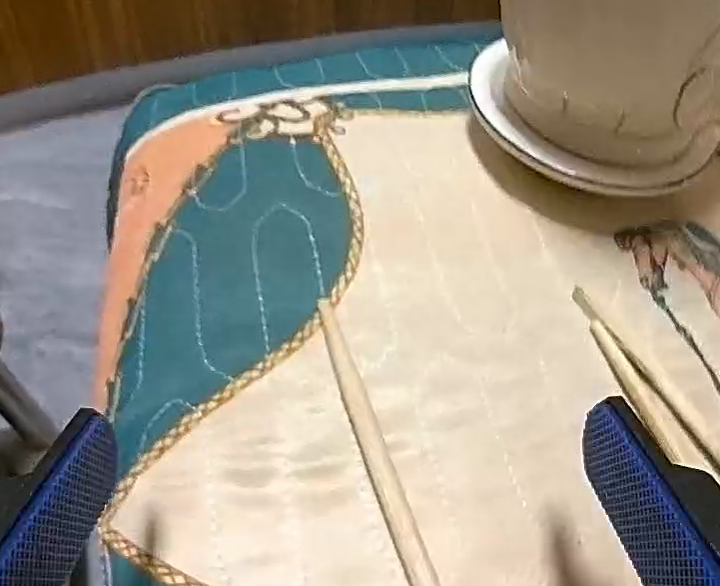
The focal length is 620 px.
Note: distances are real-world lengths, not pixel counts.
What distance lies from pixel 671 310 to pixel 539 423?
6.4cm

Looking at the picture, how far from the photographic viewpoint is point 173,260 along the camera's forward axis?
0.633 ft

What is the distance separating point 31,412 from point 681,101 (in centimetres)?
58.2

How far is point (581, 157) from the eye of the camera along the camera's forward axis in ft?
0.650

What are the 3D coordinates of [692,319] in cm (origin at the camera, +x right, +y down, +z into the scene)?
(10.9, 1.0, 18.2)

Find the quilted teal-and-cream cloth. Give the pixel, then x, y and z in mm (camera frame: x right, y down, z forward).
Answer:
(253,283), at (-33, -3, 187)

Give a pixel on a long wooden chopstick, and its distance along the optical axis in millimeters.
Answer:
[402, 503], 148 millimeters

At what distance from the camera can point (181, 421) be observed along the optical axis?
15.8 cm

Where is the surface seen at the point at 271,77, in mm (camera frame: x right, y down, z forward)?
(-39, -95, 259)

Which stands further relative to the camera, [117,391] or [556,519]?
[117,391]

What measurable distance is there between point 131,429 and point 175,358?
2.4 centimetres

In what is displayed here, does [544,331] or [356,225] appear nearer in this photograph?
[544,331]

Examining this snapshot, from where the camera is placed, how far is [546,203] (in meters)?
0.213

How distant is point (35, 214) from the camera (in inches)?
36.23

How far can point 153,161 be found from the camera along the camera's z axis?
23.0cm

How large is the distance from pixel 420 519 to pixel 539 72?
0.467ft

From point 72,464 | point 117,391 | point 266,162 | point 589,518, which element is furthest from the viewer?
point 266,162

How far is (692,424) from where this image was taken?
159mm

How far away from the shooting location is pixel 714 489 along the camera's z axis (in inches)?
3.25
